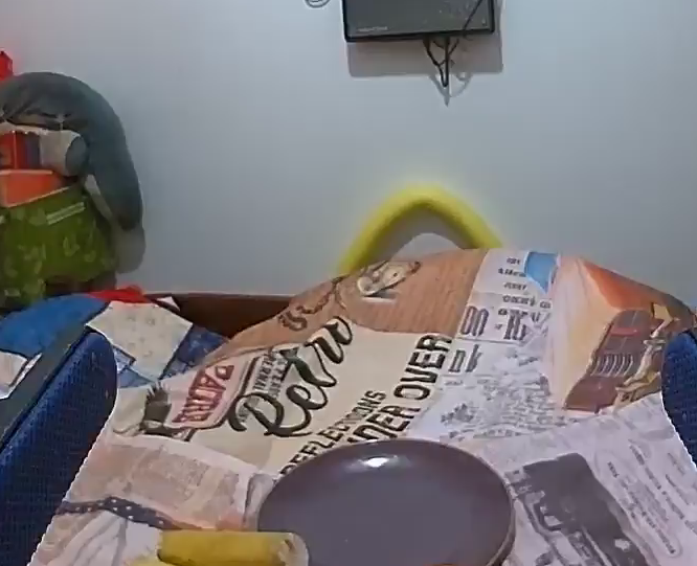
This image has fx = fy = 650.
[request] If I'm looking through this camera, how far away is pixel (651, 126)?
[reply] 153.8 centimeters
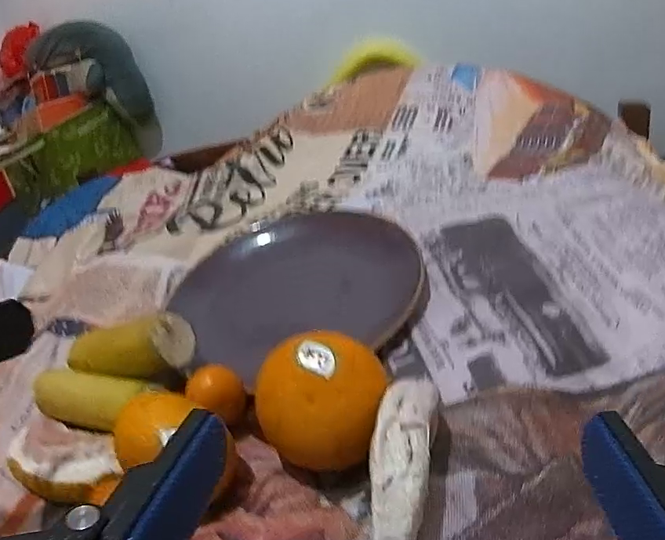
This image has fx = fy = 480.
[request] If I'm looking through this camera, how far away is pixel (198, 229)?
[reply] 49.5 centimeters
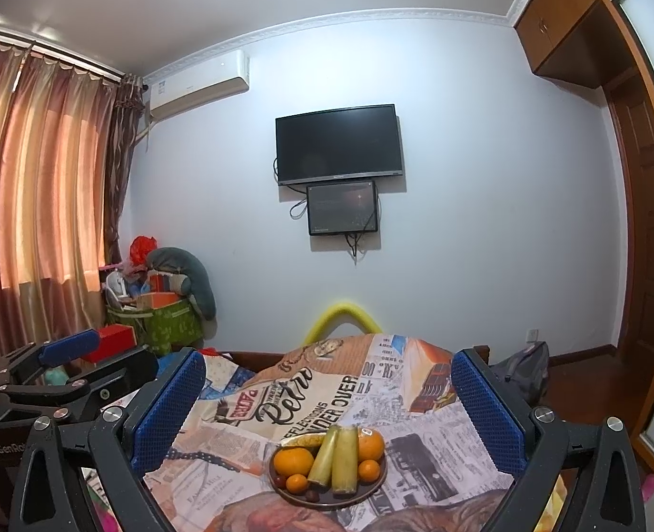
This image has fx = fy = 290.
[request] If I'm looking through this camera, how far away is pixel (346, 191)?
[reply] 159.7 centimeters
